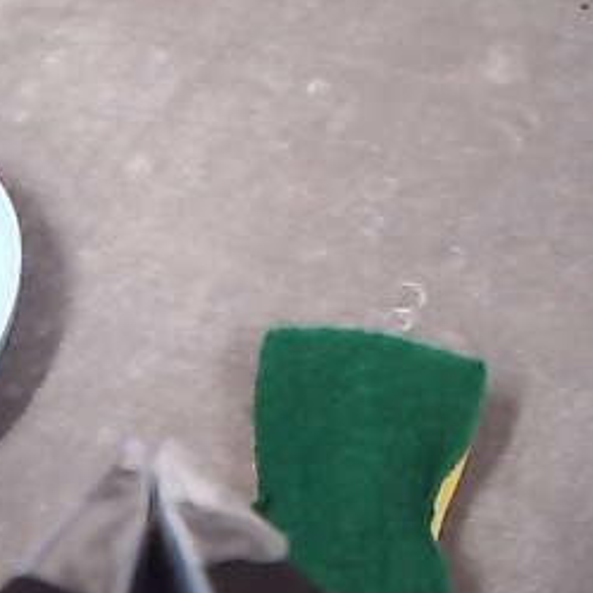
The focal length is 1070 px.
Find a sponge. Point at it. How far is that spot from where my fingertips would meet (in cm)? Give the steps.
Where the fingertips would meet: at (153, 477), depth: about 13.4 cm
Sponge: at (365, 415), depth: about 29.9 cm
Ahead = object depth - fingertip depth = 29.9 - 13.4 = 16.5 cm
Right of the fingertips: about 5.9 cm
Down from the fingertips: about 1.4 cm
Total distance = sqrt(ahead^2 + right^2 + down^2) = sqrt(16.5^2 + 5.9^2 + 1.4^2) = 17.6 cm
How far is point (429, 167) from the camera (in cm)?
41.4
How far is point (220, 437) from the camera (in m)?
0.346
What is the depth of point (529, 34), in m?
0.458
